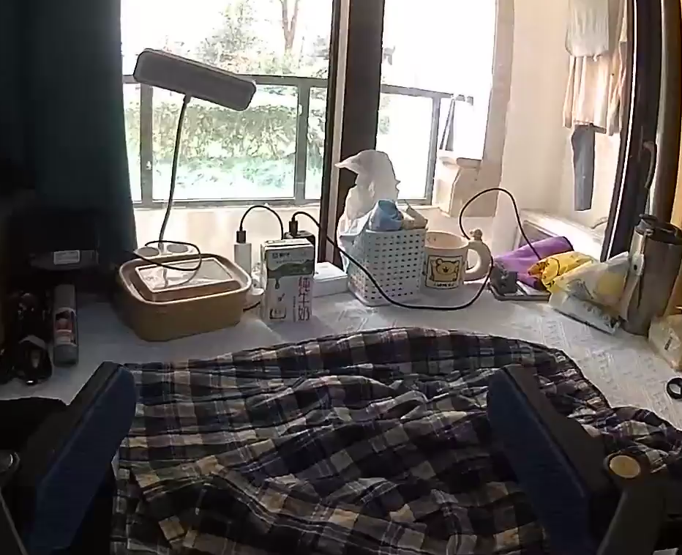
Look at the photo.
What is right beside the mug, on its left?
A white basket with holes.
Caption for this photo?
A plaid shirt lies on a cluttered table by a bright window.
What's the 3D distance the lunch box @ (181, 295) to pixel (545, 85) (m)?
2.16 m
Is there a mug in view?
Yes, there is.
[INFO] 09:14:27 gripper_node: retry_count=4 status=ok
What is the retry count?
The retry count is 4.
